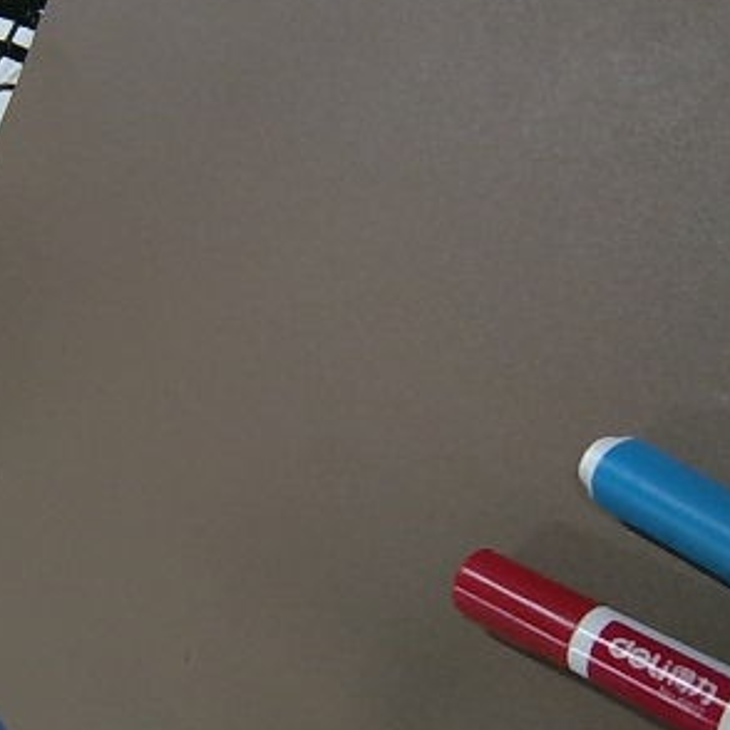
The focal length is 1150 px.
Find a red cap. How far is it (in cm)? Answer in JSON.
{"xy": [527, 609], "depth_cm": 24.2}
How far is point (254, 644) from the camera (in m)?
0.31
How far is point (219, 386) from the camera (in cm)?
33.5
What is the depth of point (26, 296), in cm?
41.4
